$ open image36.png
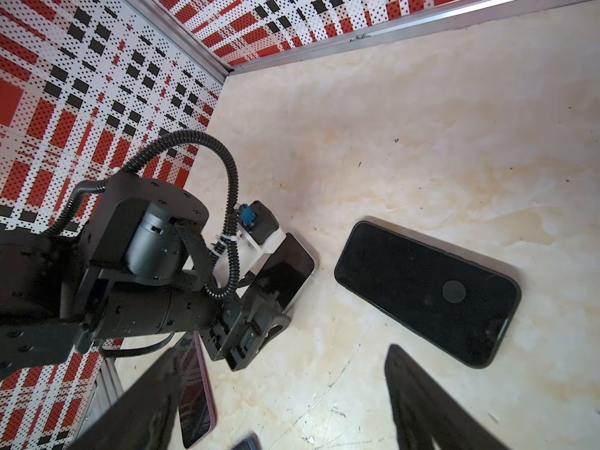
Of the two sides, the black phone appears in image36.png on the right.
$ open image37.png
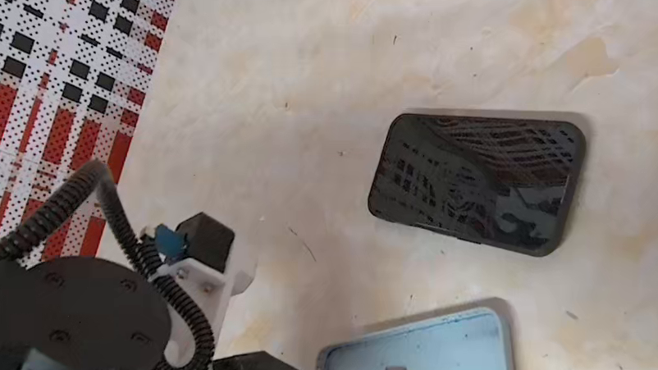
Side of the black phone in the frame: right.
